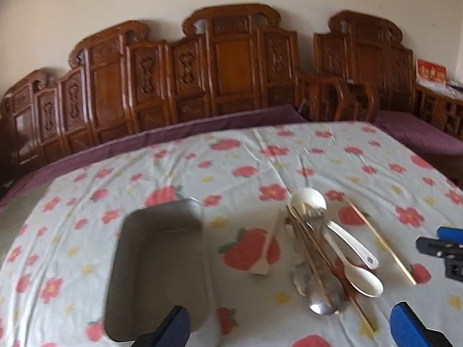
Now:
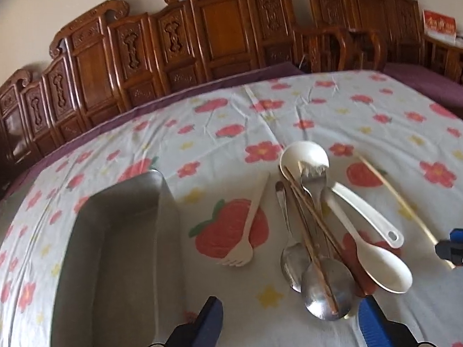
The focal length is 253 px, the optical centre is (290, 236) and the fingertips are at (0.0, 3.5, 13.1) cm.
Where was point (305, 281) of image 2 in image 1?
[308, 288]
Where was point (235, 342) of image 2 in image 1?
[257, 329]
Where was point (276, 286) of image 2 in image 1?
[287, 291]
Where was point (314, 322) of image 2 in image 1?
[314, 316]
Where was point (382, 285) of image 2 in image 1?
[361, 291]
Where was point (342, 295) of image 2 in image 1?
[334, 298]
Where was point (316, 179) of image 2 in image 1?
[316, 218]
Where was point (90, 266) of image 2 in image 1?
[130, 269]
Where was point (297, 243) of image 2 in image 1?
[302, 262]
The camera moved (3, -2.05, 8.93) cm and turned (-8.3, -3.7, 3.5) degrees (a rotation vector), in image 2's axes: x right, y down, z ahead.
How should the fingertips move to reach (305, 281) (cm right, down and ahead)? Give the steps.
Same point in image 1: (308, 288)
Lens distortion: small
Corrected for the turn = (308, 288) rotated by (8.3, 3.7, -3.5) degrees = (326, 249)
Shift in y = 249 − 281 = -32 px
Pixels from centre = 249 − 236 = 13 px
Depth = (focal length × move down − pixels from centre × move ahead) ÷ shift = (253 × (-2.05) − 13 × 8.93) ÷ (-32) = (-518.65 − 116.09) ÷ (-32) = -634.74 ÷ (-32) = 19.8 cm
Right of the camera = (x − centre x) × depth ÷ focal length = (305 − 290) × 19.8 ÷ 253 = 1.2 cm
Down from the camera = (y − centre y) × depth ÷ focal length = (281 − 236) × 19.8 ÷ 253 = 3.5 cm
From the fingertips = (right, down, depth) − fingertips = (1.2, 3.5, 19.8) − (0.0, 3.5, 13.1) = (1.2, 0.0, 6.7) cm
Between the fingers? no
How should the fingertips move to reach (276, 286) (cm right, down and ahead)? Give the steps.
Same point in image 1: (287, 291)
Lens distortion: small
Corrected for the turn = (287, 291) rotated by (8.3, 3.7, -3.5) degrees = (305, 253)
Shift in y = 253 − 286 = -33 px
Pixels from centre = 253 − 236 = 17 px
Depth = (focal length × move down − pixels from centre × move ahead) ÷ shift = (253 × (-2.05) − 17 × 8.93) ÷ (-33) = (-518.65 − 151.81) ÷ (-33) = -670.46 ÷ (-33) = 20.3 cm
Right of the camera = (x − centre x) × depth ÷ focal length = (276 − 290) × 20.3 ÷ 253 = -1.1 cm
Down from the camera = (y − centre y) × depth ÷ focal length = (286 − 236) × 20.3 ÷ 253 = 4.0 cm
From the fingertips = (right, down, depth) − fingertips = (-1.1, 4.0, 20.3) − (0.0, 3.5, 13.1) = (-1.1, 0.5, 7.2) cm
Between the fingers? no
